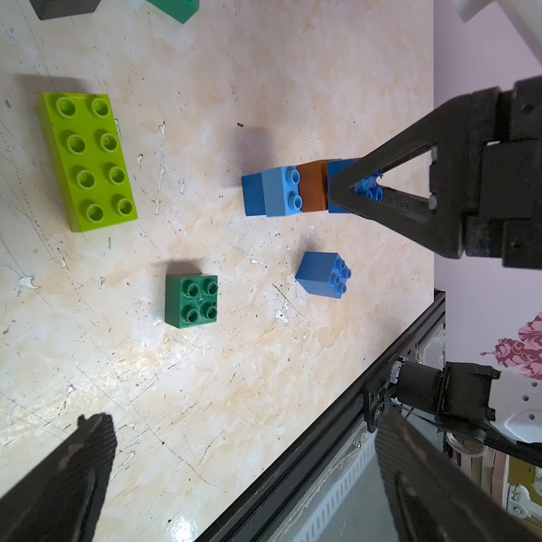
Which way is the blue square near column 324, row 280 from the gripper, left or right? right
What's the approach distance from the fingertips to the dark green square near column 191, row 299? roughly 108 mm
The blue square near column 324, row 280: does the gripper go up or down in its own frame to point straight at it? down
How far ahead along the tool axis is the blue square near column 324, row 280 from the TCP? roughly 188 mm
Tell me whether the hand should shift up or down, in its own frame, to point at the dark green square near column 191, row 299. down
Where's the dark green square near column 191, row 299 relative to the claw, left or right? left
